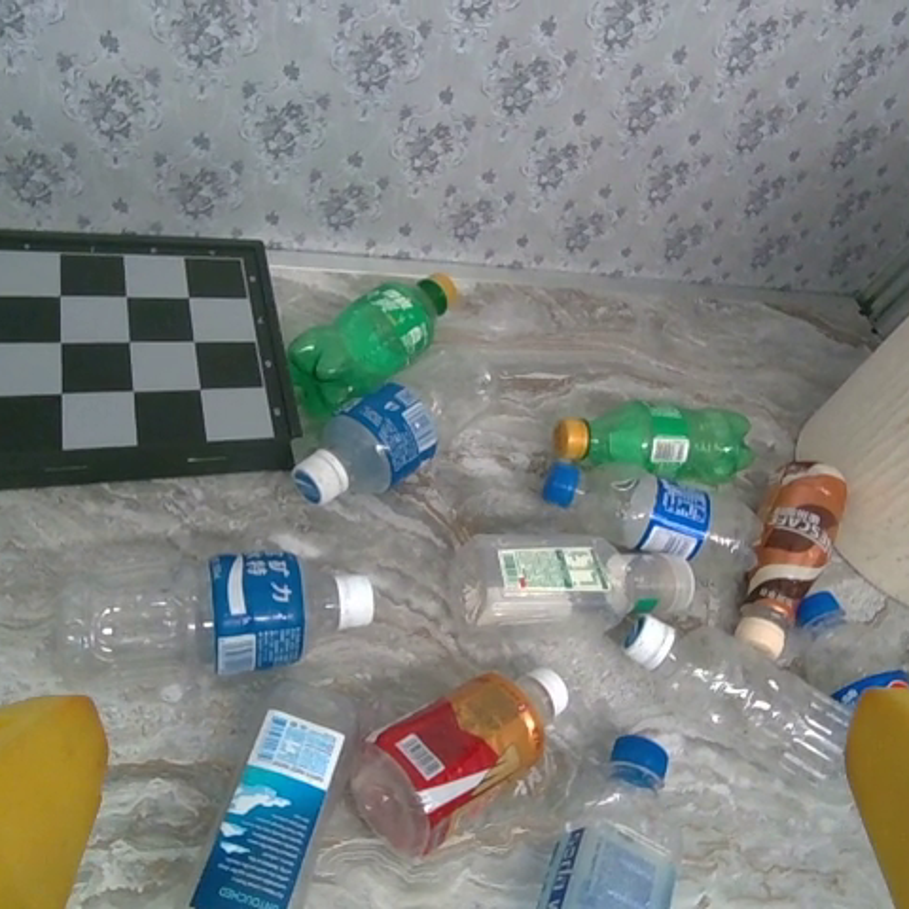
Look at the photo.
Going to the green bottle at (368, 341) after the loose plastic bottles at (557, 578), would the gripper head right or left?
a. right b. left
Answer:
b
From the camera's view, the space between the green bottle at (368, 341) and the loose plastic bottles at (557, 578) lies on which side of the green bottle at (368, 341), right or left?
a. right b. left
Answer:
a
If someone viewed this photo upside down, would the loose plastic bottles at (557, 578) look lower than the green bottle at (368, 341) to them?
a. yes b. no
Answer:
b
